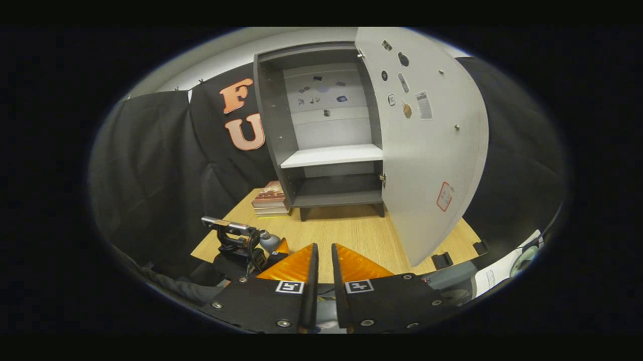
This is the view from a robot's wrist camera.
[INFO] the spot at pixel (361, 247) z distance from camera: 19.5 inches
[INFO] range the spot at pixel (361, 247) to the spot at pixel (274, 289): 19.4 inches
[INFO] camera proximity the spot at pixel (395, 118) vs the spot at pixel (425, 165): the spot at pixel (425, 165)
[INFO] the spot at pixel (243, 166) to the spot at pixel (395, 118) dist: 42.2 inches
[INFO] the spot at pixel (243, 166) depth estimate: 40.7 inches
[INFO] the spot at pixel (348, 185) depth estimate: 29.5 inches
